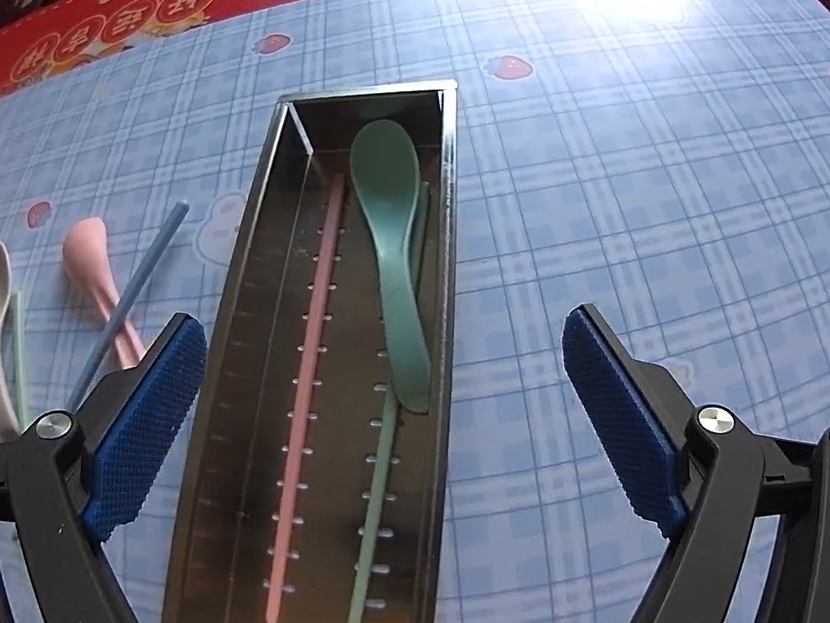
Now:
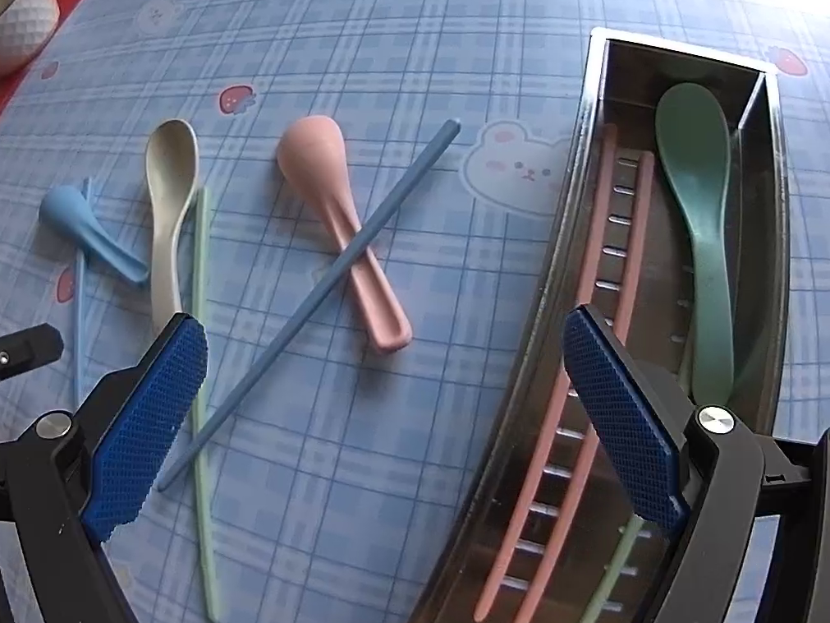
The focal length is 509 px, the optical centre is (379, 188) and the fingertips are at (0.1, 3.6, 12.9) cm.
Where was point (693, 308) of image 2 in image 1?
[384, 323]
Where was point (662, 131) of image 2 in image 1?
[356, 169]
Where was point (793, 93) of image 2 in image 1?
[513, 96]
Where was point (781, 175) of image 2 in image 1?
[448, 182]
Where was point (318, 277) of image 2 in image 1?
[92, 351]
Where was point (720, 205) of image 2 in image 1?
[407, 223]
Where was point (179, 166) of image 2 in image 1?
out of view
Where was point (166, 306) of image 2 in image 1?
out of view
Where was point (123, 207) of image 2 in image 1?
out of view
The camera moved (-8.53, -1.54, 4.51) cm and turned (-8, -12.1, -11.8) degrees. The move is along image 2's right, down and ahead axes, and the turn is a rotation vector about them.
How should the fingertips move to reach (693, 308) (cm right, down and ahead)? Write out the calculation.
Same point in image 1: (384, 323)
Lens distortion: too large to triangulate
Estimated depth ≈ 16.7 cm
Right of the camera ≈ 12.2 cm
Down from the camera ≈ 4.7 cm
Offset = (right, down, depth) - fingertips = (12.2, 4.7, 16.7) - (0.1, 3.6, 12.9) = (12.1, 1.1, 3.8) cm
Between the fingers? no
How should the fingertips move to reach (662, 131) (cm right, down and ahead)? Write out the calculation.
Same point in image 1: (356, 169)
Lens distortion: too large to triangulate
Estimated depth ≈ 21.2 cm
Right of the camera ≈ 13.4 cm
Down from the camera ≈ -2.7 cm
Offset = (right, down, depth) - fingertips = (13.4, -2.7, 21.2) - (0.1, 3.6, 12.9) = (13.3, -6.3, 8.3) cm
Between the fingers? no
